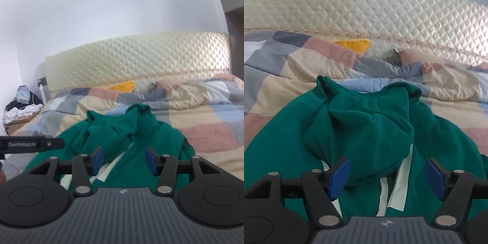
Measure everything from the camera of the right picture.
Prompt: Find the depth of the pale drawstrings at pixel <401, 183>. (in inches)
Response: 13.4

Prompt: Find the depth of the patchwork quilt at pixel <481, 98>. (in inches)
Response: 29.2

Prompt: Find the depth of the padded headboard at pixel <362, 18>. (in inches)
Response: 37.8

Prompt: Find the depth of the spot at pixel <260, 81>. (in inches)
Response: 22.5

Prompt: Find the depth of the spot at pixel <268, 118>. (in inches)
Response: 19.6

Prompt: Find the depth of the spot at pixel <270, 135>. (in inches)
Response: 14.3

